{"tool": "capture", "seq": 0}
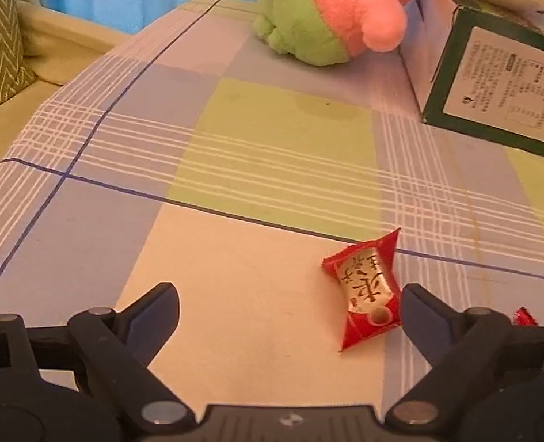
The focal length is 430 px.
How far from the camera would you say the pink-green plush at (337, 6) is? Roughly 38.2 cm.
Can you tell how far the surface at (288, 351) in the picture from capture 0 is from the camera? 21.9 cm.
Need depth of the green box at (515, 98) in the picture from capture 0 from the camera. 36.1 cm.
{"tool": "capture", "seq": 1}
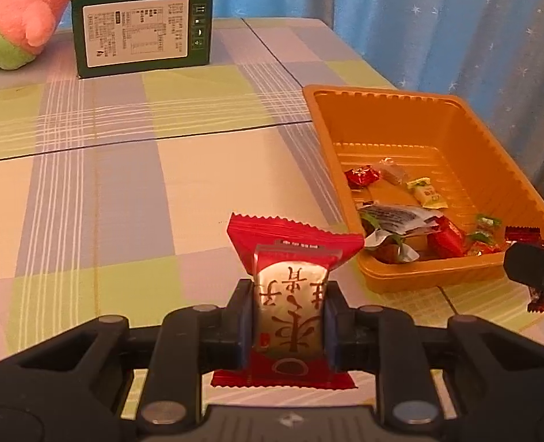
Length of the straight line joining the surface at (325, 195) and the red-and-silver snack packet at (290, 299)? They're about 31.6 cm apart.
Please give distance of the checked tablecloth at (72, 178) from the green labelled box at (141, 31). It's about 26.0 cm.
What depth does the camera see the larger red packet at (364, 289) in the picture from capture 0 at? 22.0 cm from the camera.
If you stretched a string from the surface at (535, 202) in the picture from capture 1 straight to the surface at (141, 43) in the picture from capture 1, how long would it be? They're about 54.4 cm apart.
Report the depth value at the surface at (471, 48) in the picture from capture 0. It's about 33.8 cm away.
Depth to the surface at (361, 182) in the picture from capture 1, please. It's about 44.5 cm away.
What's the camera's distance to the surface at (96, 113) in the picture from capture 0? Maybe 32.9 cm.
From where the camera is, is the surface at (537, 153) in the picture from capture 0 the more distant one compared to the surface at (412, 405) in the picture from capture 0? Yes
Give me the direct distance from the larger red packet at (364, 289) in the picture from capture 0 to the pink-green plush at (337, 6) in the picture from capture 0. 29.5 cm
